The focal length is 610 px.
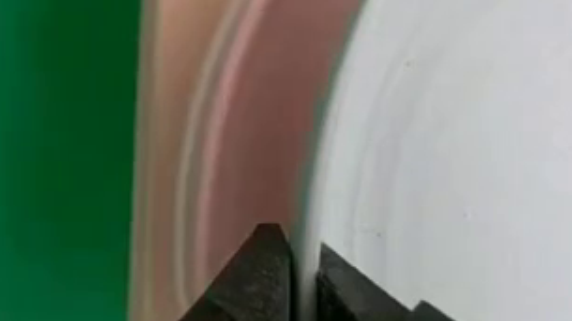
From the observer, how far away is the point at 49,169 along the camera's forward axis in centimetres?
27.3

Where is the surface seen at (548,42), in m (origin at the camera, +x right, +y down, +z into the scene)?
(0.064, -0.029, 0.154)

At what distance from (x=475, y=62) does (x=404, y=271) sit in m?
0.05

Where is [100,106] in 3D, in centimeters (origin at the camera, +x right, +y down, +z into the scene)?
(-8.9, -2.6, 28.5)

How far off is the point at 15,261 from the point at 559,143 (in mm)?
224

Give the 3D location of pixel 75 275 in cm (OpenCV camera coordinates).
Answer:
(-10.1, 5.5, 28.4)

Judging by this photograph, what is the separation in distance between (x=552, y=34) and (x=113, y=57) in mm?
199

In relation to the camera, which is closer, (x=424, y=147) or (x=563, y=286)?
(x=424, y=147)

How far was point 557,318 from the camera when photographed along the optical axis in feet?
0.54

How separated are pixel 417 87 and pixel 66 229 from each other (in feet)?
0.66

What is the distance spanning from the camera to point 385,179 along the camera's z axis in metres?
0.14

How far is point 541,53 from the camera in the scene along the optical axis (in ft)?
0.51

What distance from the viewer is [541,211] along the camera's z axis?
0.524 ft

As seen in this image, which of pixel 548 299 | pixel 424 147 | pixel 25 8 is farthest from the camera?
pixel 25 8

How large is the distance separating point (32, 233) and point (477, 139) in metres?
0.21

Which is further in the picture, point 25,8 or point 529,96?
point 25,8

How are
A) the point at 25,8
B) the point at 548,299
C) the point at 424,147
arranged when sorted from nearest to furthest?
the point at 424,147 → the point at 548,299 → the point at 25,8

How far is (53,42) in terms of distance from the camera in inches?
10.59

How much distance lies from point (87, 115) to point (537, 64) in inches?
7.91

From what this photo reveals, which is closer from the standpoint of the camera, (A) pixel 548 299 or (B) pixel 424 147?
(B) pixel 424 147

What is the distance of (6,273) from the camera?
26.5 centimetres

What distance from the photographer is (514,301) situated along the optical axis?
0.16 metres

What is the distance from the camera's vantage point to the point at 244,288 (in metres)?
0.08
